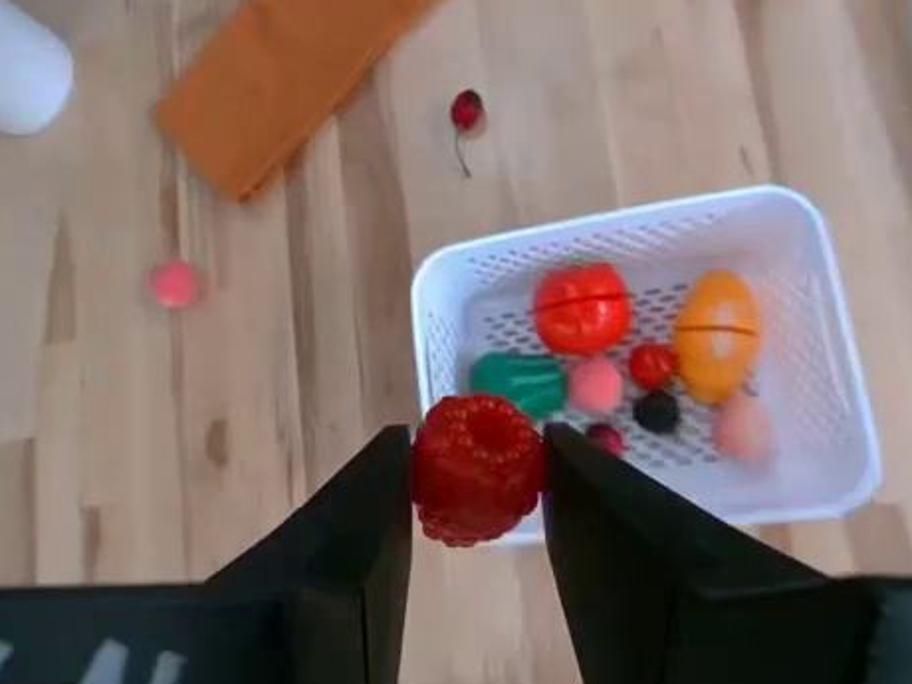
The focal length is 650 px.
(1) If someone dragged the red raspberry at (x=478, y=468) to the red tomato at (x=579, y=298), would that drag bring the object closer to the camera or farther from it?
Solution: farther
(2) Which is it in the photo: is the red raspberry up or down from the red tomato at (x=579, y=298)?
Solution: down
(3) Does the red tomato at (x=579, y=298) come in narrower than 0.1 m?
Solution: Yep
